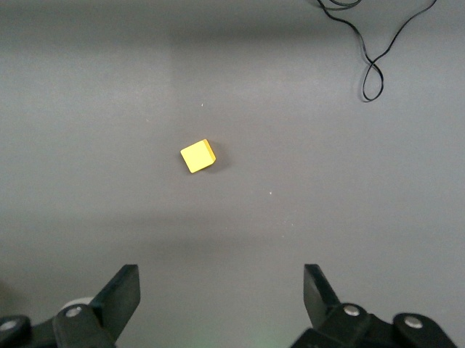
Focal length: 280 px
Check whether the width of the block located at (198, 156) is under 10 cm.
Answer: yes
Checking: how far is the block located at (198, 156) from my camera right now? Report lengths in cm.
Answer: The depth is 55.2 cm.
